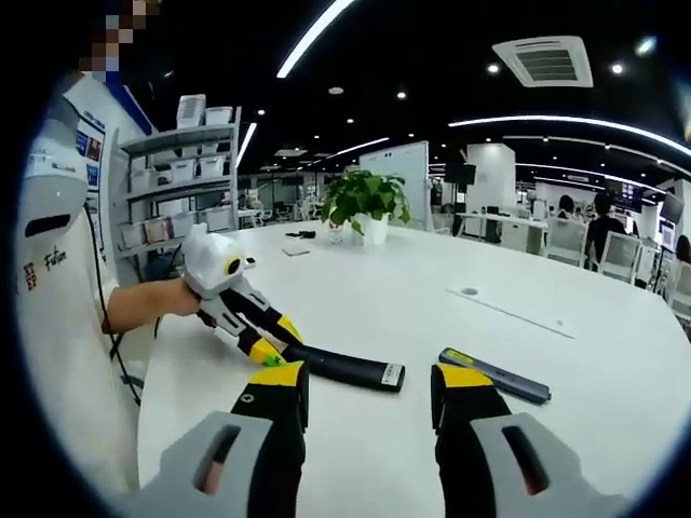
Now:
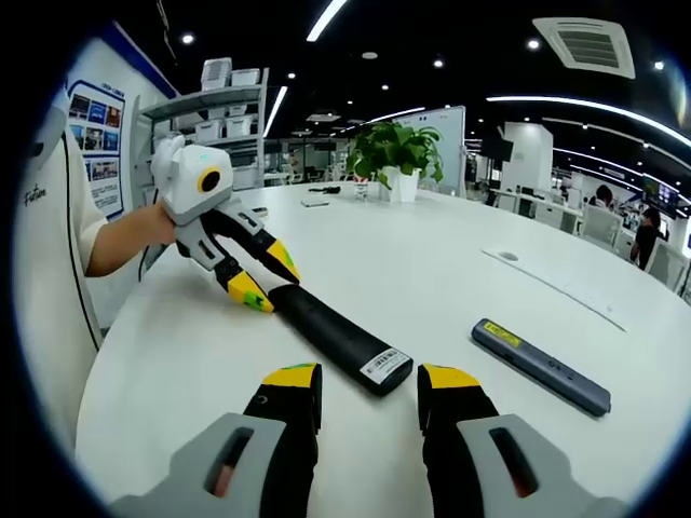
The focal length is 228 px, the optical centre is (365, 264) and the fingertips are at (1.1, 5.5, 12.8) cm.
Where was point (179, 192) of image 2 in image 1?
[209, 273]
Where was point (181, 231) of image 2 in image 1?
[207, 304]
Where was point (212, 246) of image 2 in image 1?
[234, 318]
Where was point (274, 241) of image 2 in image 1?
[281, 316]
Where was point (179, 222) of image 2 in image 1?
[205, 297]
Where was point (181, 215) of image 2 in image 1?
[209, 291]
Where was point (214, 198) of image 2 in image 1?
[232, 278]
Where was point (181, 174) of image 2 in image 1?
[213, 259]
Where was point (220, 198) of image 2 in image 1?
[237, 279]
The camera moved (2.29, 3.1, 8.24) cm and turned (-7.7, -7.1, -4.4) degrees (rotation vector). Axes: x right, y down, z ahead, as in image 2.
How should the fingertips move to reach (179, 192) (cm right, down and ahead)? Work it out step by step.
In image 1: (209, 273)
Lens distortion: too large to triangulate
Depth by eye ~ 14.3 cm
Right of the camera ~ -16.4 cm
Down from the camera ~ -6.4 cm
Offset = (right, down, depth) - fingertips = (-16.4, -6.4, 14.3) - (1.1, 5.5, 12.8) = (-17.5, -11.9, 1.5) cm
Between the fingers? no
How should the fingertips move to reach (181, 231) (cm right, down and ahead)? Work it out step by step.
In image 1: (207, 304)
Lens distortion: too large to triangulate
Depth by eye ~ 16.8 cm
Right of the camera ~ -18.1 cm
Down from the camera ~ -3.3 cm
Offset = (right, down, depth) - fingertips = (-18.1, -3.3, 16.8) - (1.1, 5.5, 12.8) = (-19.2, -8.8, 4.0) cm
Between the fingers? no
